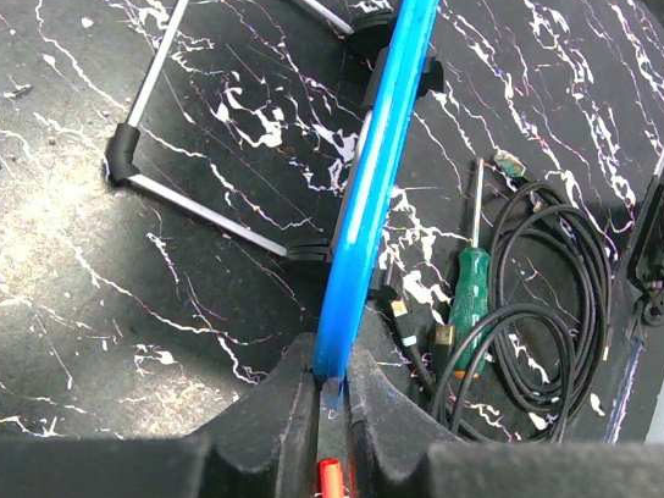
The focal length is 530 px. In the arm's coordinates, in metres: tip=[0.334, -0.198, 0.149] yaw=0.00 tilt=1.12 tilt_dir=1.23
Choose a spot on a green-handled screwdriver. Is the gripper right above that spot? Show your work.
Green-handled screwdriver: at (468, 313)
Going straight down, the gripper lands at: (179, 347)
Offset right in the picture: about 0.184 m
Offset up in the picture: about 0.024 m
Picture right, in the arm's axes = (cos(yaw), sin(yaw)) = (cos(0.00), sin(0.00)) = (1.000, 0.000)
Picture up, in the arm's axes = (-sin(yaw), cos(yaw)) = (0.000, 1.000)
Move = offset right * picture right + offset up * picture up = 0.184 * (1.000, 0.000) + 0.024 * (0.000, 1.000) = (0.184, 0.024) m
New position = tip + move = (0.334, -0.198) + (0.184, 0.024) = (0.518, -0.174) m
Length of the move = sqrt(0.184^2 + 0.024^2) = 0.186 m
Lined up (within 0.02 m)? 0.186 >= 0.02, so no
